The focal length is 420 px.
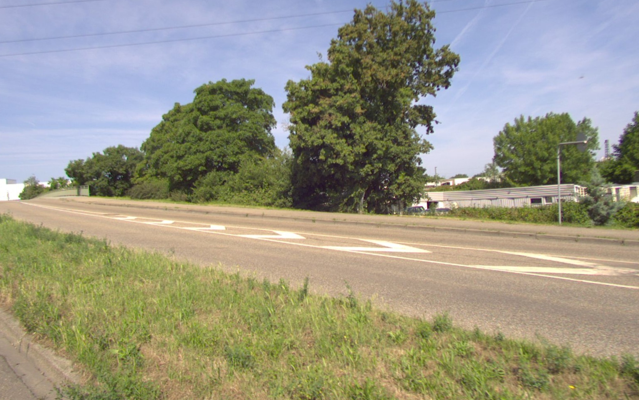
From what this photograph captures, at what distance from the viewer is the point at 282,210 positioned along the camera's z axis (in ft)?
67.6

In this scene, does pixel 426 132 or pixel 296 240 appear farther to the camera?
pixel 426 132

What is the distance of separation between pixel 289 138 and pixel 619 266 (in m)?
19.1

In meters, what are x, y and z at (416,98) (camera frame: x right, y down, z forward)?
(5.08, -5.18, 22.00)

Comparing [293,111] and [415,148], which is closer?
[415,148]

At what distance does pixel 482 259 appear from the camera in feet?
27.1

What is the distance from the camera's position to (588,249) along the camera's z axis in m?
10.2

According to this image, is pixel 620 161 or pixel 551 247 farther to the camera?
pixel 620 161

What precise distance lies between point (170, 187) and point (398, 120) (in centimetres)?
2082

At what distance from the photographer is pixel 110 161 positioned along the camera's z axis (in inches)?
1893

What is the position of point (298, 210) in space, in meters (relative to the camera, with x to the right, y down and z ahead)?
(-1.12, 0.50, 21.56)

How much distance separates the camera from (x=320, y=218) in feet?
55.9

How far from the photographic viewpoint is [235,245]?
9.69 meters

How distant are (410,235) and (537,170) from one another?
39823mm

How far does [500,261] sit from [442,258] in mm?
1030

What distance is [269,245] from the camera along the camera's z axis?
31.8 ft

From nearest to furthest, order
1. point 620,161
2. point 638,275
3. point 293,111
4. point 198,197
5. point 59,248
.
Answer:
point 638,275 → point 59,248 → point 293,111 → point 198,197 → point 620,161

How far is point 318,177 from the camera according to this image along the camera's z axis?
22.0 meters

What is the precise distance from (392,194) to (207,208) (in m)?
10.6

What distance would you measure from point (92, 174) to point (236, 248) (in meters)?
45.3

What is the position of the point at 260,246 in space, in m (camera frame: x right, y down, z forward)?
(-1.38, 1.05, 9.63)

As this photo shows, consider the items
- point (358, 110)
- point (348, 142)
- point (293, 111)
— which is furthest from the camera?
point (293, 111)

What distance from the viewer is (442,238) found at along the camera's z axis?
11888mm
